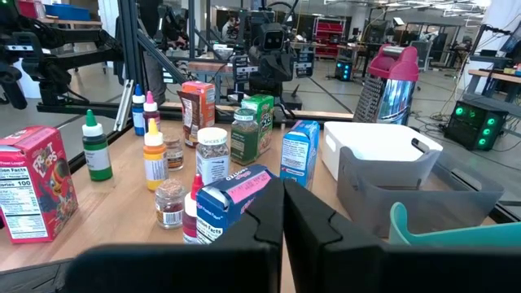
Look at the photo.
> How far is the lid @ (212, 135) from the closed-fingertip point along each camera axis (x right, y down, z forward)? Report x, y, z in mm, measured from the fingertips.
(-80, -33, 282)
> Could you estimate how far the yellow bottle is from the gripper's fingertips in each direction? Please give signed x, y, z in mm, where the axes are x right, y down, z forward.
(-171, -12, 296)
